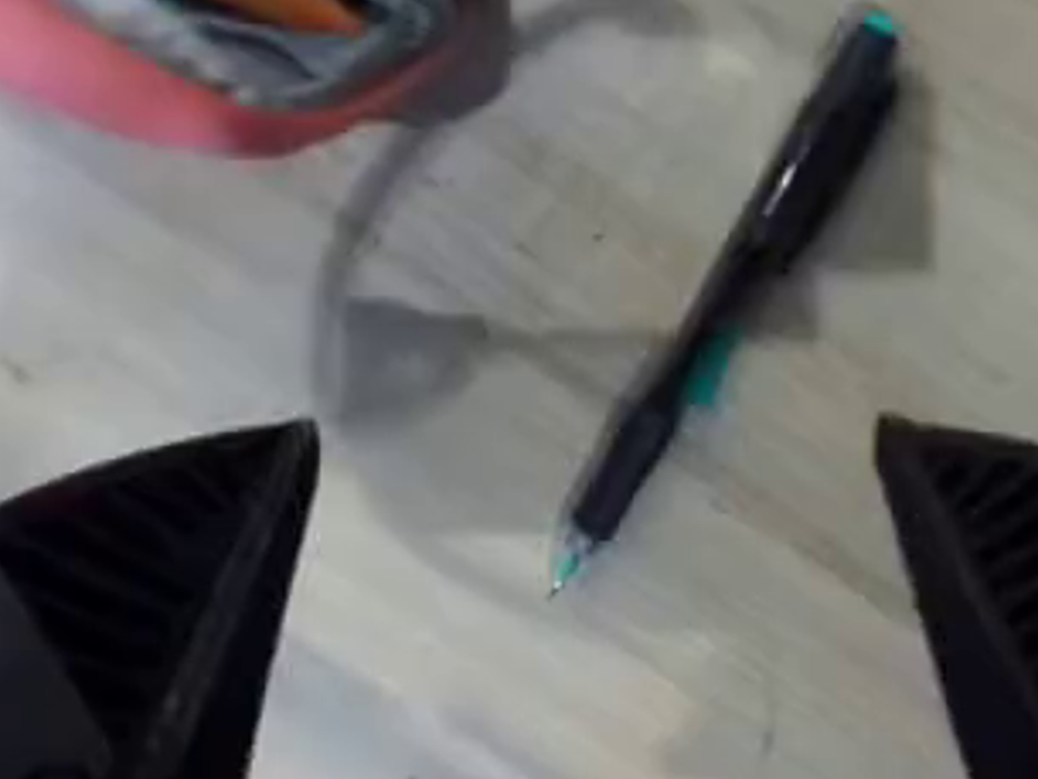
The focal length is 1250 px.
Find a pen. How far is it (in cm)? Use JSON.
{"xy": [849, 107], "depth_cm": 25.3}
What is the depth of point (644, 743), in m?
0.30
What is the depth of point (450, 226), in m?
0.28
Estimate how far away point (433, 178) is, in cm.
27.4
